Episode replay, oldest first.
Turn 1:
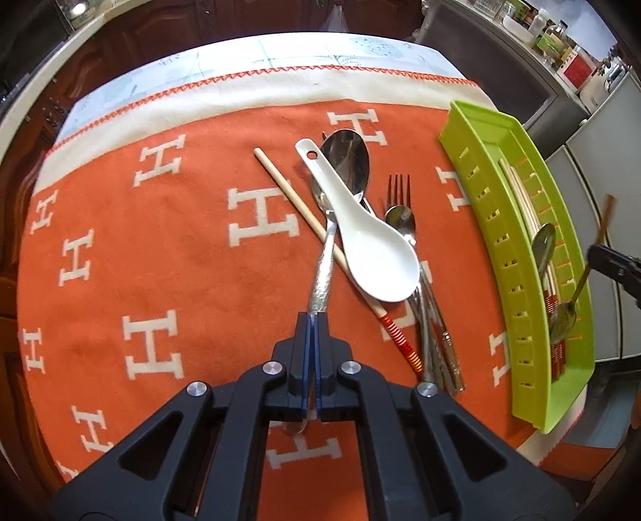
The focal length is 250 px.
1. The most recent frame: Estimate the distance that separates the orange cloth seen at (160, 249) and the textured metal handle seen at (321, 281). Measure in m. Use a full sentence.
Measured point to point, the orange cloth seen at (160, 249) and the textured metal handle seen at (321, 281) are 0.112 metres apart.
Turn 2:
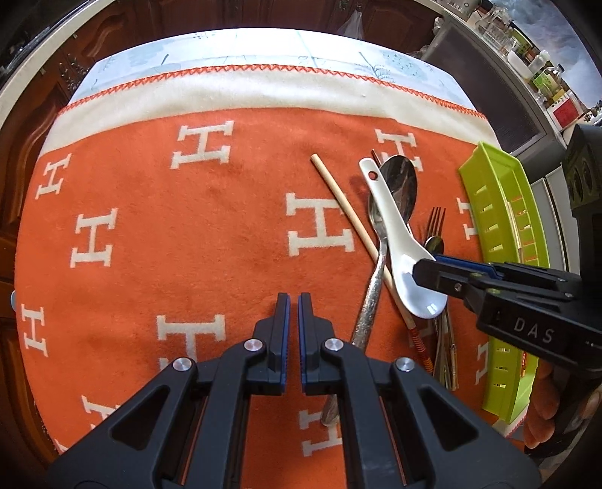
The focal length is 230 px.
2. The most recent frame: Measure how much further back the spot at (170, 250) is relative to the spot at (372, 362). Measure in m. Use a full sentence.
The range offset of the spot at (170, 250) beyond the spot at (372, 362) is 0.065 metres.
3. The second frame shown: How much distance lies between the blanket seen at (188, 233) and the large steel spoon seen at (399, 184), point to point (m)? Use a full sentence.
The distance separating the blanket seen at (188, 233) and the large steel spoon seen at (399, 184) is roughly 0.152 metres.
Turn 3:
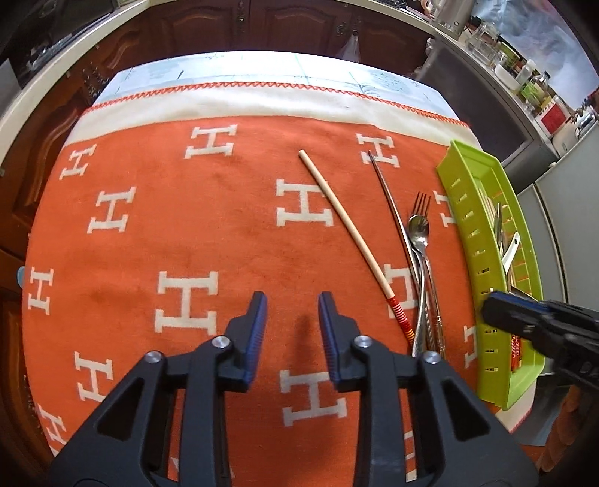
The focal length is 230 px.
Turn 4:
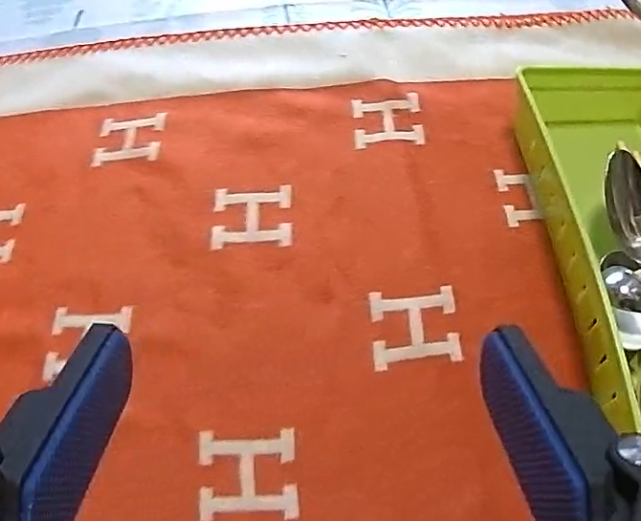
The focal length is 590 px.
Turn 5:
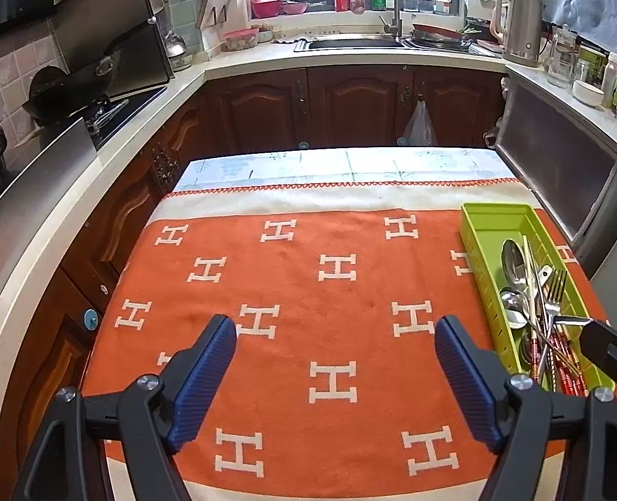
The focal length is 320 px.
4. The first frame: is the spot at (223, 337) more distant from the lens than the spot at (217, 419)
yes
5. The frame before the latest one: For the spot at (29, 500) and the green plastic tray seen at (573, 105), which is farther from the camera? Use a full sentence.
Of the spot at (29, 500) and the green plastic tray seen at (573, 105), the camera is farther from the green plastic tray seen at (573, 105).
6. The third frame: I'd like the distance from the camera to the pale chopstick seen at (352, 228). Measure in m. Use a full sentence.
The pale chopstick seen at (352, 228) is at a depth of 0.181 metres.
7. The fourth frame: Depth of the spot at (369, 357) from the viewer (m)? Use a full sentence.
The picture puts the spot at (369, 357) at a depth of 0.299 metres.
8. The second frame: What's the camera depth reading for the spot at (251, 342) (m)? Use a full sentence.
The camera sees the spot at (251, 342) at a depth of 0.080 metres.
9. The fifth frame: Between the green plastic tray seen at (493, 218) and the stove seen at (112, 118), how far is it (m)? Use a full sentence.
Measured point to point, the stove seen at (112, 118) and the green plastic tray seen at (493, 218) are 0.893 metres apart.
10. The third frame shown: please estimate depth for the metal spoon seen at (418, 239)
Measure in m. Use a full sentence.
The metal spoon seen at (418, 239) lies at roughly 0.186 metres from the camera.
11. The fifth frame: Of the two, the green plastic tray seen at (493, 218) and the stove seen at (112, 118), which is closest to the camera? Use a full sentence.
Between the green plastic tray seen at (493, 218) and the stove seen at (112, 118), the one closer to the camera is the green plastic tray.
